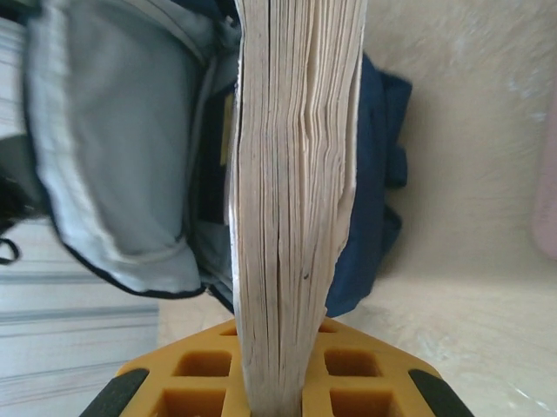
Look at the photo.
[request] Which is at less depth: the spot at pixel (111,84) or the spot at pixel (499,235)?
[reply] the spot at pixel (499,235)
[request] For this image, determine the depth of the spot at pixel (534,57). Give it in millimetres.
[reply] 211 millimetres
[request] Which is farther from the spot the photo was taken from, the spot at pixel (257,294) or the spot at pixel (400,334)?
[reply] the spot at pixel (400,334)
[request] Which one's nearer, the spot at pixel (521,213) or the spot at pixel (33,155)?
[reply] the spot at pixel (521,213)
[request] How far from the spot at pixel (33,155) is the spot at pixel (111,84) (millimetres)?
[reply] 77 millimetres
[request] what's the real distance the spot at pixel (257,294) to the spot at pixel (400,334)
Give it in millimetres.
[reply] 246 millimetres
